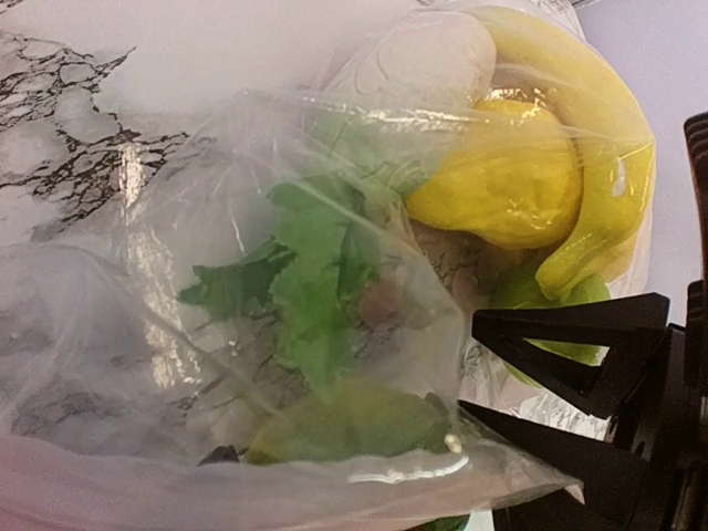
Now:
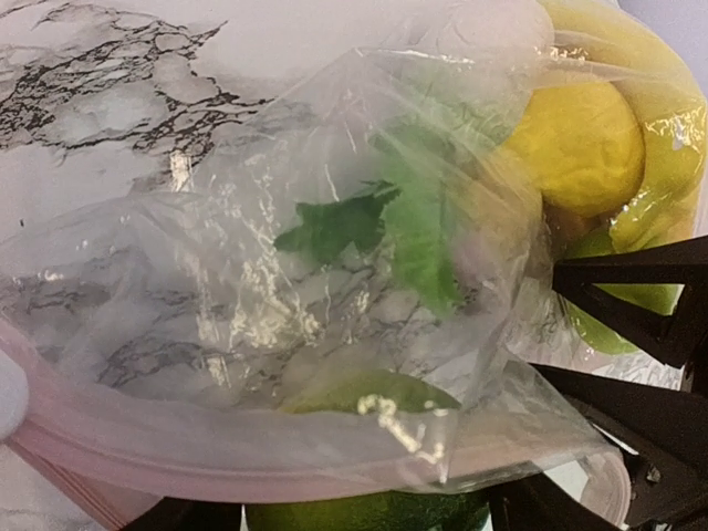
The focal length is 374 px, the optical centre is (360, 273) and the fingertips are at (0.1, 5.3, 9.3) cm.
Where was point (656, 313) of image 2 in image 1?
[582, 364]
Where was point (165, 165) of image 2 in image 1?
[63, 212]
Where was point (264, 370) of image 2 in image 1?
[167, 417]
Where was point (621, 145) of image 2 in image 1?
[555, 186]
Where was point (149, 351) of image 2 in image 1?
[56, 400]
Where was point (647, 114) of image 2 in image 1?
[587, 155]
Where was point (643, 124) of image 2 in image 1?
[582, 166]
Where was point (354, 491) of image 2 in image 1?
out of view
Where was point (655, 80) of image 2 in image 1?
[600, 120]
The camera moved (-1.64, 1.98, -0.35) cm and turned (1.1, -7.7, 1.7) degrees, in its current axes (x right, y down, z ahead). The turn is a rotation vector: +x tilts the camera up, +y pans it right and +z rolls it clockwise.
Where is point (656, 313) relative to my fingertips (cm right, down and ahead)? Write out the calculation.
Same point in image 1: (582, 364)
Lens distortion: significant, but it mostly cancels in the depth
Corrected for the turn = (582, 364) rotated by (-1.1, 7.7, -1.7) degrees = (661, 373)
Shift in y = 373 - 313 = 60 px
Pixels from centre = 373 - 273 = 100 px
Depth = (focal length * move down - pixels from centre * move ahead) / shift = (374 * 1.98 - 100 * (-0.35)) / 60 = (740.52 - (-35)) / 60 = 775.52 / 60 = 12.9 cm
Right of the camera ≈ 13.1 cm
Down from the camera ≈ 1.8 cm
From the fingertips = (right, down, depth) - fingertips = (13.1, 1.8, 12.9) - (0.1, 5.3, 9.3) = (13.0, -3.5, 3.6) cm
If I closed now, would that point be between the fingertips? no
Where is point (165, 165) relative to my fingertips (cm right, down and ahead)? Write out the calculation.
Same point in image 1: (63, 212)
Lens distortion: significant, but it mostly cancels in the depth
Corrected for the turn = (63, 212) rotated by (-1.1, 7.7, -1.7) degrees = (137, 232)
Shift in y = 232 - 165 = 67 px
Pixels from centre = 232 - 273 = -41 px
Depth = (focal length * move down - pixels from centre * move ahead) / shift = (374 * 1.98 - (-41) * (-0.35)) / 67 = (740.52 - 14.35) / 67 = 726.17 / 67 = 10.8 cm
Right of the camera ≈ -6.4 cm
Down from the camera ≈ -3.6 cm
From the fingertips = (right, down, depth) - fingertips = (-6.4, -3.6, 10.8) - (0.1, 5.3, 9.3) = (-6.5, -8.9, 1.5) cm
If I closed now, would that point be between the fingertips? no
